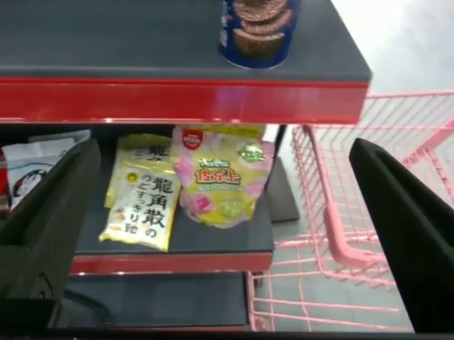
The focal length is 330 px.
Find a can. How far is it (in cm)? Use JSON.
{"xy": [260, 3], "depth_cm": 24.3}
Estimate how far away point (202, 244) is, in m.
0.632
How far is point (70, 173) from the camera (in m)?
0.104
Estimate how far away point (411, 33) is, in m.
2.035
